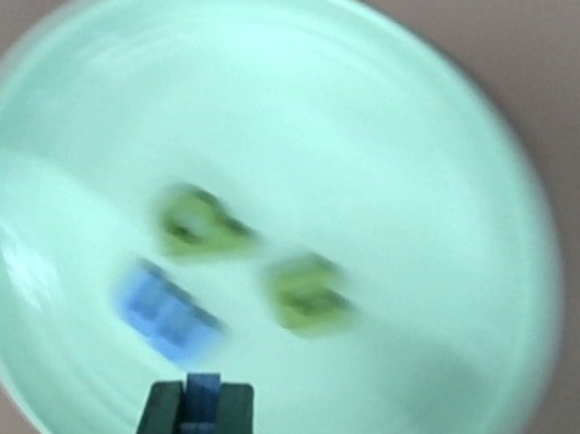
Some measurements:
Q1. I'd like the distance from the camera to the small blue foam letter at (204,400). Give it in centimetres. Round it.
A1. It's 15 centimetres away.

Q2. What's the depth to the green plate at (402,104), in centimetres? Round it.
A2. I'd say 22 centimetres.

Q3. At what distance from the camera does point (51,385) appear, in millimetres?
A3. Maybe 269 millimetres.

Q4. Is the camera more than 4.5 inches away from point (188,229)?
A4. yes

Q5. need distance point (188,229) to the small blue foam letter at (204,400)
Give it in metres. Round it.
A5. ~0.10 metres

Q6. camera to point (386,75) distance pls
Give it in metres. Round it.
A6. Maybe 0.21 metres.

